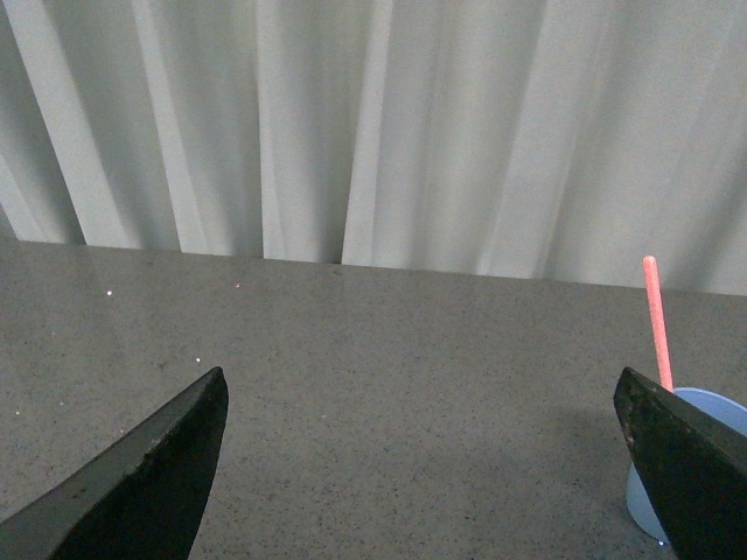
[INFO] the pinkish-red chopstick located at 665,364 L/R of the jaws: right
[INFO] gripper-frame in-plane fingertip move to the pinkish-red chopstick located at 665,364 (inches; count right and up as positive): [6.8, -4.6]
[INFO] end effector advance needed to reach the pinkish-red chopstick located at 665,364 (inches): 5.8
